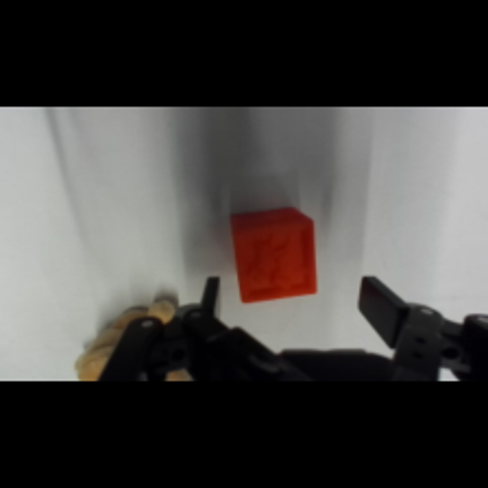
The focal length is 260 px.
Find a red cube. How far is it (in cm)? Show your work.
Location: (275, 249)
Edge pixels: (236, 259), (313, 250)
Apparent span = sqrt((313 - 236)^2 + (259 - 250)^2) = 78 px
Actual span ≈ 5.4 cm
Distance from the camera = focal length * actual span / apparent span = 260 * 5.4 / 78 = 18.0 cm
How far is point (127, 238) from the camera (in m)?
0.217
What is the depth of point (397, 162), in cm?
21.5
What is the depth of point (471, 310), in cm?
26.0
